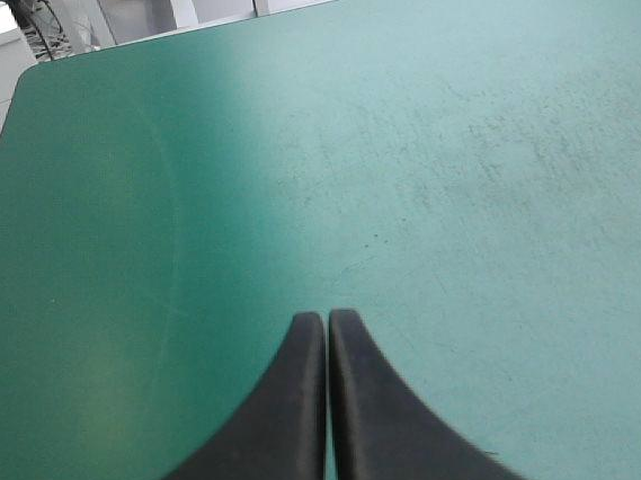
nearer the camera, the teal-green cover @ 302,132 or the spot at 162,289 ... spot at 162,289
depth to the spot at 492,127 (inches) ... 21.0
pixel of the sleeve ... No sleeve in view
